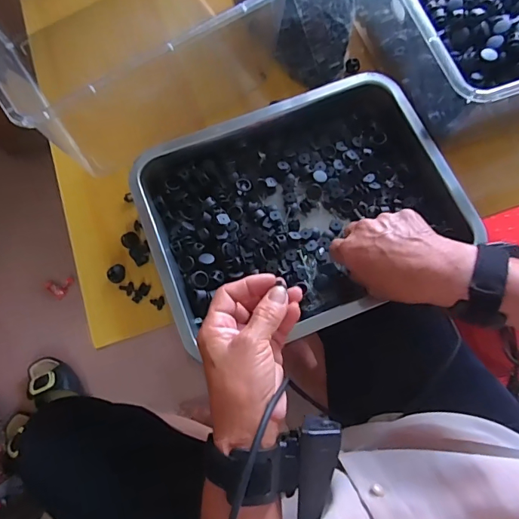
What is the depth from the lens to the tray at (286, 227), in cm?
46.8
